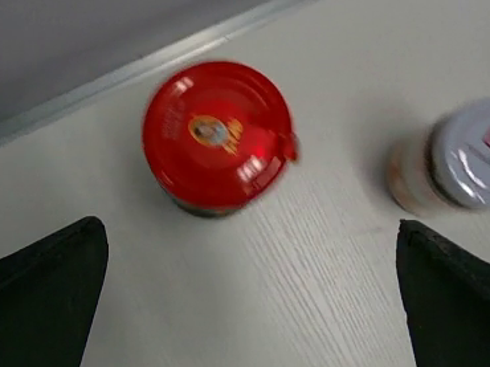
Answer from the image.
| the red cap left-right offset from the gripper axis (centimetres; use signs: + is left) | 1.7 |
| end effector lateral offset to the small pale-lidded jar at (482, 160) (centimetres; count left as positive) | -12.0 |
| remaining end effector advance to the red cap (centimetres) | 7.4 |
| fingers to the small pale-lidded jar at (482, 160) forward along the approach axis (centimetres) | 10.1 |
